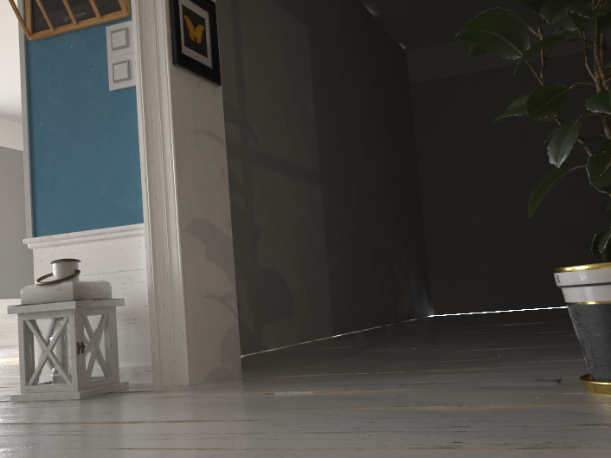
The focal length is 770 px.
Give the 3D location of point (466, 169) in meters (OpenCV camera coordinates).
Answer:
(1.77, -0.66, 8.42)

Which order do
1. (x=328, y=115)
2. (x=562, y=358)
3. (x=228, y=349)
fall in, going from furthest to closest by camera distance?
1. (x=328, y=115)
2. (x=228, y=349)
3. (x=562, y=358)

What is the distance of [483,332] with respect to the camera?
4514 millimetres

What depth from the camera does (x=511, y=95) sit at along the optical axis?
27.2ft

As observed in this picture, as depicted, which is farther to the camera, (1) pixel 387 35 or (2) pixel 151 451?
(1) pixel 387 35

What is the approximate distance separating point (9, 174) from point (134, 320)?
8.11 meters

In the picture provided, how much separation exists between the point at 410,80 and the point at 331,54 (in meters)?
2.78

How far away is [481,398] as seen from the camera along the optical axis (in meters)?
1.83

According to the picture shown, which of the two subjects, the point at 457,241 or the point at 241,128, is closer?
the point at 241,128

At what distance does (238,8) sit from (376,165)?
277 cm

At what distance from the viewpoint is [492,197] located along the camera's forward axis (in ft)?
27.2

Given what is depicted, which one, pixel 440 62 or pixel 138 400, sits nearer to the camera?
pixel 138 400

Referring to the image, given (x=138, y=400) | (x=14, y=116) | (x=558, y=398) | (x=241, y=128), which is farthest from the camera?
(x=14, y=116)

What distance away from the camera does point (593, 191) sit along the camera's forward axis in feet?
26.0

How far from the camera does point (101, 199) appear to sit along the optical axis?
293 centimetres

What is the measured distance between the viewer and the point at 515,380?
6.99 ft

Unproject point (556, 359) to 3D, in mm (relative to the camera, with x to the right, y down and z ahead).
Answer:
(847, 440, 2612)

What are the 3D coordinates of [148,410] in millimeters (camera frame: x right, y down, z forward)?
(-428, 495, 2086)

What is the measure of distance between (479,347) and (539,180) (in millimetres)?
5133

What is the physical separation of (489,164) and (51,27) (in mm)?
6104

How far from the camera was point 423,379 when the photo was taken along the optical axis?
7.63 feet

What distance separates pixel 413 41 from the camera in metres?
8.40

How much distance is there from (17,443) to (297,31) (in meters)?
4.23
